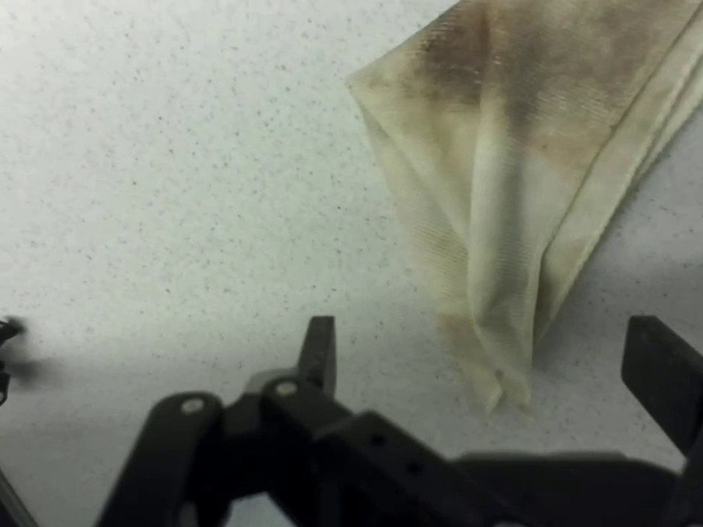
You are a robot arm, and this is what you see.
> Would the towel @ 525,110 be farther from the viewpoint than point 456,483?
yep
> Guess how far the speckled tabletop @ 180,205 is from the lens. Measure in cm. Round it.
approx. 32 centimeters
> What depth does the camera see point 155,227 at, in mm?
approx. 333 millimeters
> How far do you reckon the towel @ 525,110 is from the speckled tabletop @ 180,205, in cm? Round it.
approx. 20 centimeters
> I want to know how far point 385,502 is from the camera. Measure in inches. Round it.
approx. 3 inches
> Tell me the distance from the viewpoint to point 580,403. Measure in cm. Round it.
approx. 31 centimeters
